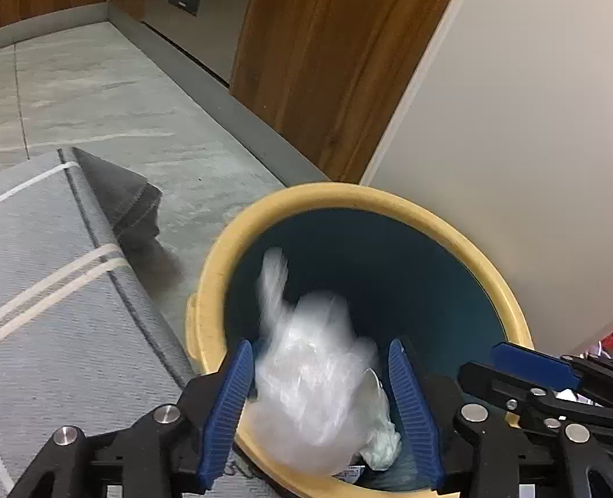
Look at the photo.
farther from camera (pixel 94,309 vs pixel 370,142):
pixel 370,142
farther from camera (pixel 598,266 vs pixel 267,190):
pixel 267,190
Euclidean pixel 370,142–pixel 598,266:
354 mm
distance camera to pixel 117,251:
237 mm
